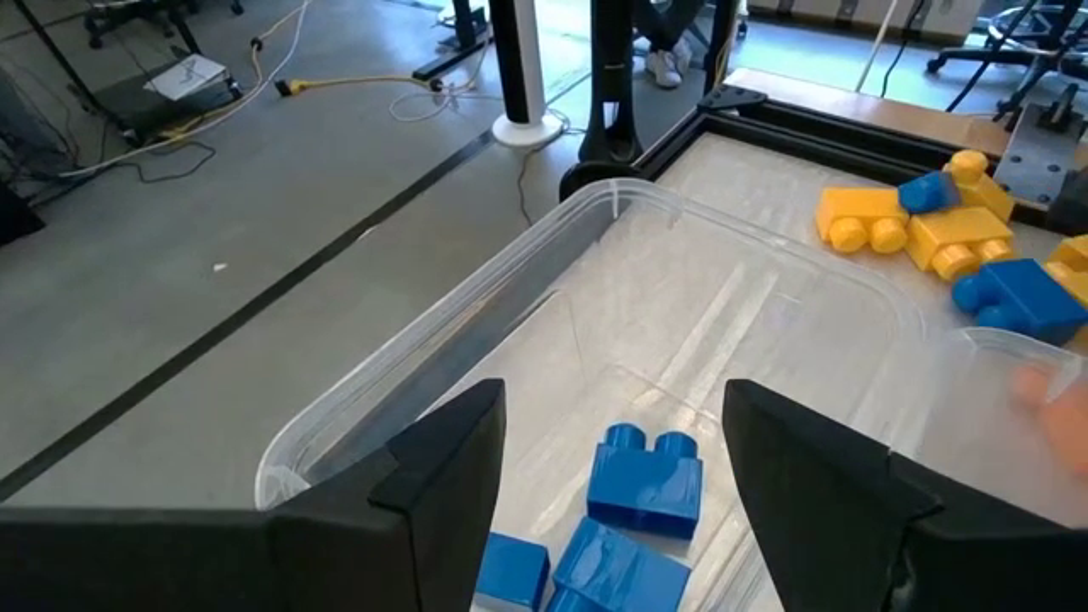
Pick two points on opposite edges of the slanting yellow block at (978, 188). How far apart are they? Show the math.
Actual size ~ 6.3 cm
Opposite edges: (957, 153), (995, 215)
Size in pixels = sqrt((995 - 957)**2 + (215 - 153)**2) = 73 px
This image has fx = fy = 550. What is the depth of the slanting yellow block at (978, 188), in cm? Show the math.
Distance = focal length * actual size / size in pixels = 550 * 6.3 / 73 = 47.5 cm
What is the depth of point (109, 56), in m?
3.016
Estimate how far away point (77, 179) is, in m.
2.286
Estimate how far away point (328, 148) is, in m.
2.331
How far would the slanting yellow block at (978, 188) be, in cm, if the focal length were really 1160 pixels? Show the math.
Distance = focal length * actual size / size in pixels = 1160 * 6.3 / 73 = 100.1 cm
